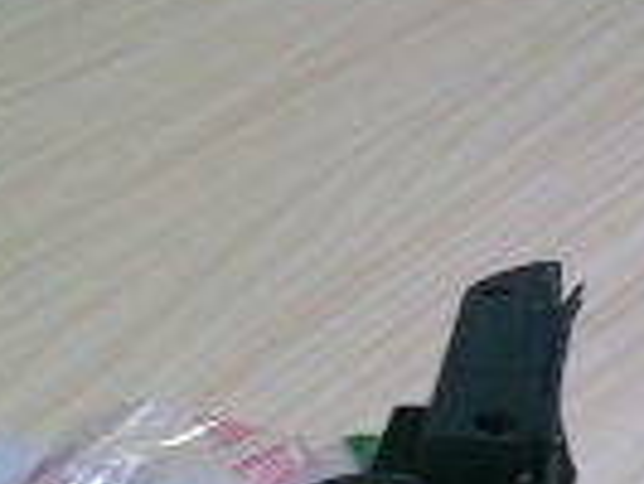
Q1. Estimate, in the real 3D scene, the distance from the spot at [157, 433] to the spot at [438, 99]. Answer in inches. Leave out the unit.
A1. 6.5

Q2. I'd like to know which is nearer the camera: the spot at [230, 12] or the spot at [157, 433].
A2. spot at [157, 433]

Q3. At what distance from the camera does the spot at [568, 379] appear? Answer in inches. Leave out the unit.
A3. 9.8

